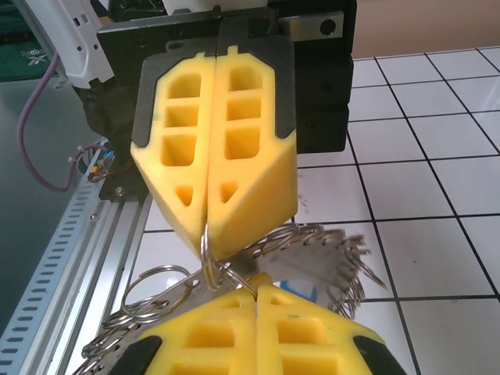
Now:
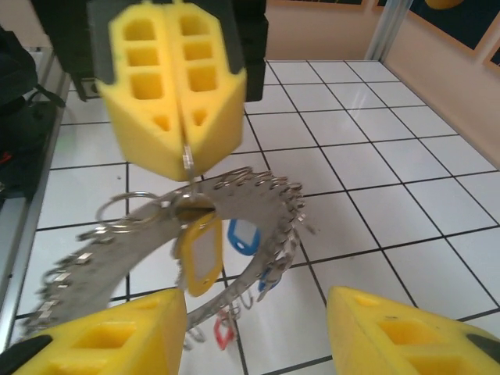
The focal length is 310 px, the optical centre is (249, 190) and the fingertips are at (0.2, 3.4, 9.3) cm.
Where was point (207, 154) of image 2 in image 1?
[232, 235]
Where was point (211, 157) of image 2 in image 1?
[240, 236]
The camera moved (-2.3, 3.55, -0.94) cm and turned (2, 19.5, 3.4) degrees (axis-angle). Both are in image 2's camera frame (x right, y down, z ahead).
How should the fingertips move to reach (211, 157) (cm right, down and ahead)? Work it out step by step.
In image 1: (240, 236)
Lens distortion: small
Without the rotation = (240, 236) rotated by (-2, -19.5, -3.4) degrees = (132, 255)
Parallax in y = 255 - 157 = 98 px
Pixels from centre = 255 - 190 = 65 px
Depth = (focal length · move down - pixels from centre · move ahead) / parallax = (310 · 3.55 - 65 · (-0.94)) / 98 = (1100.5 - (-61.1)) / 98 = 1161.6 / 98 = 11.9 cm
Right of the camera = (x - centre x) · depth / focal length = (211 - 249) · 11.9 / 310 = -1.5 cm
Down from the camera = (y - centre y) · depth / focal length = (157 - 190) · 11.9 / 310 = -1.3 cm
Offset = (right, down, depth) - fingertips = (-1.5, -1.3, 11.9) - (0.2, 3.4, 9.3) = (-1.7, -4.7, 2.6) cm
Is that point where the fingertips would close? no
